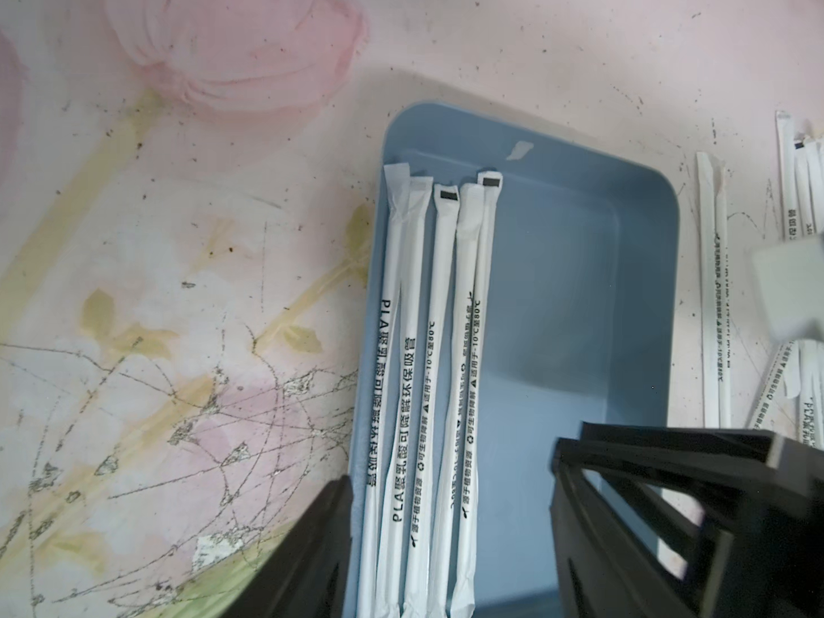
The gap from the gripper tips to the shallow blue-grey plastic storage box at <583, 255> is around 19.2 cm.
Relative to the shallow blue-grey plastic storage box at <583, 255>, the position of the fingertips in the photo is lower.
